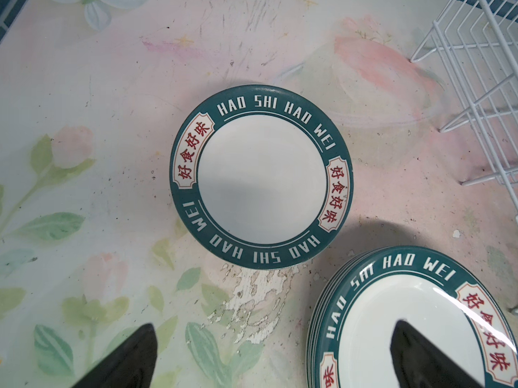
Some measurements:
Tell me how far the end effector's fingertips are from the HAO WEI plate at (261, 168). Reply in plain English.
From the fingertips, the distance to the HAO WEI plate at (261, 168) comes to 17.9 cm.
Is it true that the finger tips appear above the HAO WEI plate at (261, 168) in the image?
No.
